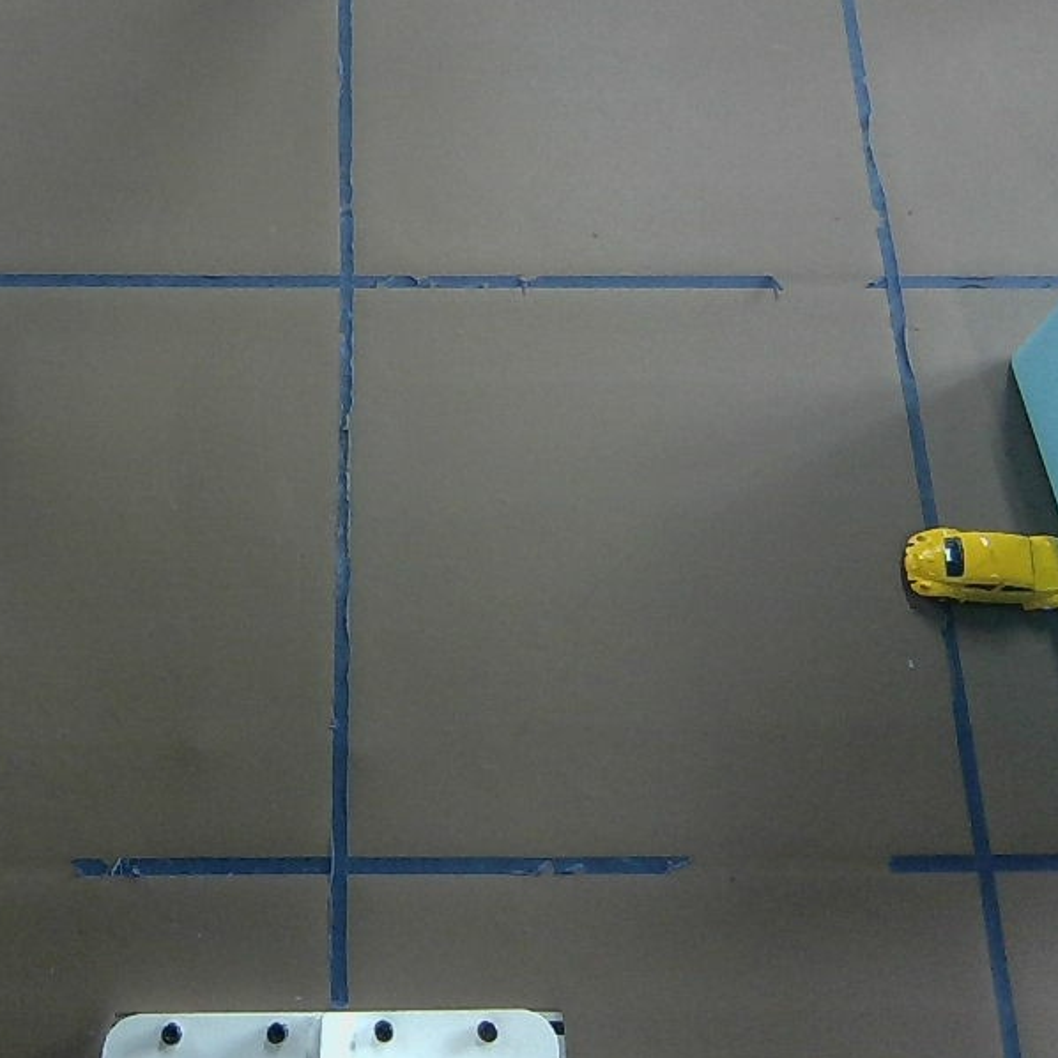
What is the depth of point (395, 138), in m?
0.941
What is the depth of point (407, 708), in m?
0.790
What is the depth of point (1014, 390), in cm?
86.3
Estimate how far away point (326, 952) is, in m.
0.738
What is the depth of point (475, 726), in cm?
78.9
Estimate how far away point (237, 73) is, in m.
0.965
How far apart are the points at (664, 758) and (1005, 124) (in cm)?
55.6
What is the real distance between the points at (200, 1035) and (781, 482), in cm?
51.0
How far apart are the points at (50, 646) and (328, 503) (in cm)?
20.3
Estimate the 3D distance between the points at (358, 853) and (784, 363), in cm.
44.6
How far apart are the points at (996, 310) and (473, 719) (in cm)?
48.3
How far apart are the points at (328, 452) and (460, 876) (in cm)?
28.8
